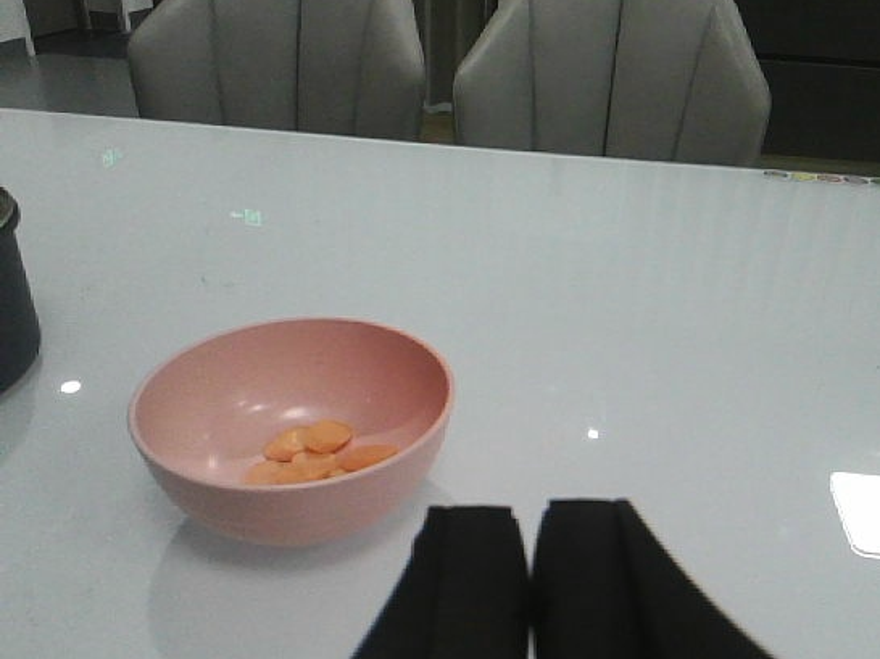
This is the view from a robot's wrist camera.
The real-world width of the bowl at 205,413 is close to 5 in.
